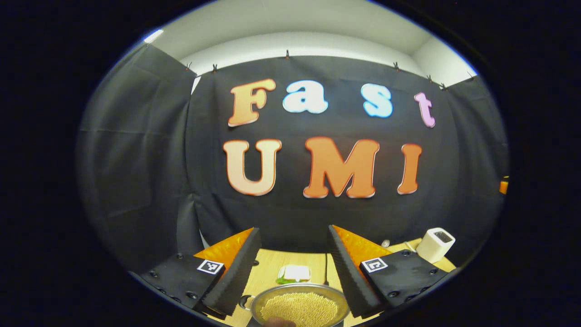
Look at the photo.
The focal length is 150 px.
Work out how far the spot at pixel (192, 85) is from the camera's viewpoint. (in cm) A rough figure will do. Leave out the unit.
74
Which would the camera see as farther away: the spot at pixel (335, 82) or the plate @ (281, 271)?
spot at pixel (335, 82)
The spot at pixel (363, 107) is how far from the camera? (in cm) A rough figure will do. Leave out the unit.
60
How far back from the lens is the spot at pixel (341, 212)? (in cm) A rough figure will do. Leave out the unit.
61
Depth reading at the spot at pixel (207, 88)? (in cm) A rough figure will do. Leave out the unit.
76
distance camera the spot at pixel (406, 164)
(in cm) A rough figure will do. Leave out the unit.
55
